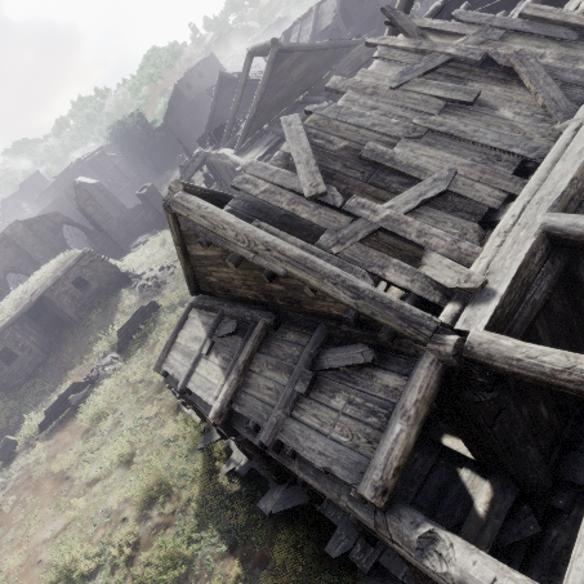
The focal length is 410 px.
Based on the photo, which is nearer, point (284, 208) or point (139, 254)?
point (284, 208)

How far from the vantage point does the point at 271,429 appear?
6.91 meters

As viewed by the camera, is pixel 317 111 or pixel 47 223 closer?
pixel 317 111

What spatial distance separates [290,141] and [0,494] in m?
17.7

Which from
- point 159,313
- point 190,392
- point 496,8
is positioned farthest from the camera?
point 159,313

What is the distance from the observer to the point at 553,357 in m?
4.72

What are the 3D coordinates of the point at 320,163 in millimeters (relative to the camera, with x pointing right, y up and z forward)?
(507, 2391, 8041)

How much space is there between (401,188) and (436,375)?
11.1ft

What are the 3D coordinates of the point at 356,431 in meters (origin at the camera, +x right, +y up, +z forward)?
(0.92, -2.03, 5.91)

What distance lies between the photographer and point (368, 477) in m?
5.21

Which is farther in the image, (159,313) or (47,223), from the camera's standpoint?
(47,223)

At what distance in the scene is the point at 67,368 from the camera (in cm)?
2045

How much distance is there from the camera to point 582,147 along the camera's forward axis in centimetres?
678

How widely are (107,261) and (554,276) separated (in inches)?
924

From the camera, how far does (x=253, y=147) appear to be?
2100cm

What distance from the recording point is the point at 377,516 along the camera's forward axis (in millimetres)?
5263

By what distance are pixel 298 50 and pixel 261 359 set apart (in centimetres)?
1782

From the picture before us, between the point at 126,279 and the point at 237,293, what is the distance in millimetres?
17337

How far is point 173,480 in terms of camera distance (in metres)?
11.7

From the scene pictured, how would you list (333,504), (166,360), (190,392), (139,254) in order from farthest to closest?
(139,254) > (166,360) > (190,392) > (333,504)

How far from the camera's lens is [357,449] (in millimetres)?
5717

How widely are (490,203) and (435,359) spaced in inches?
114

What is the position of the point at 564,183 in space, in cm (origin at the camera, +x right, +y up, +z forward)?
(394, 154, 646)
